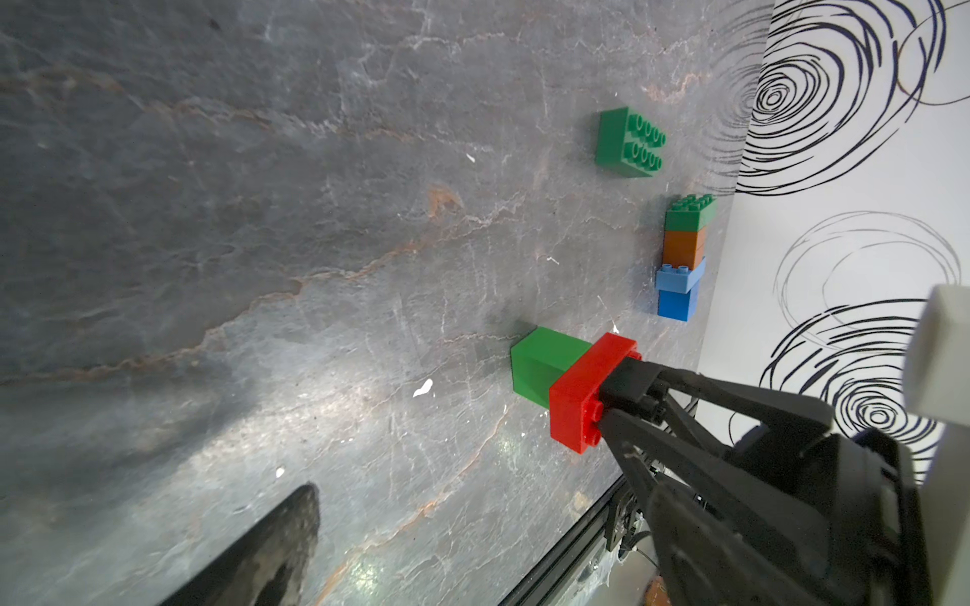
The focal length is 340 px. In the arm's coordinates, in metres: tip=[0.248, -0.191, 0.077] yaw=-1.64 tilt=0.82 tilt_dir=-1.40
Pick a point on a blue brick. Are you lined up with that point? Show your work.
Blue brick: at (675, 279)
Where the gripper would land if lowered straight down: (361, 401)
Error right in the image ≈ 0.342 m
Error up in the image ≈ -0.002 m
Image right, in the arm's axes = (cos(yaw), sin(yaw)) = (cos(-1.64), sin(-1.64)) = (-0.069, -0.998)
Image up, in the arm's axes = (-sin(yaw), cos(yaw)) = (0.998, -0.069)
Move = error right * image right + error up * image up = 0.342 * (-0.069, -0.998) + (-0.002) * (0.998, -0.069) = (-0.026, -0.341) m
Target = tip + move = (0.248, -0.191) + (-0.026, -0.341) = (0.222, -0.532) m
Distance to move = sqrt((-0.026)^2 + (-0.341)^2) = 0.342 m
Lined up (within 0.02 m)? 0.342 >= 0.02, so no
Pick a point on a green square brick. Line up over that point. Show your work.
Green square brick: at (692, 211)
Where the gripper would land if lowered straight down: (361, 401)
Error right in the image ≈ 0.346 m
Error up in the image ≈ 0.063 m
Image right, in the arm's axes = (cos(yaw), sin(yaw)) = (cos(-1.64), sin(-1.64)) = (-0.069, -0.998)
Image up, in the arm's axes = (-sin(yaw), cos(yaw)) = (0.998, -0.069)
Move = error right * image right + error up * image up = 0.346 * (-0.069, -0.998) + 0.063 * (0.998, -0.069) = (0.039, -0.350) m
Target = tip + move = (0.248, -0.191) + (0.039, -0.350) = (0.287, -0.541) m
Distance to move = sqrt(0.039^2 + (-0.350)^2) = 0.352 m
Lined up before moving (within 0.02 m)? 0.352 >= 0.02, so no
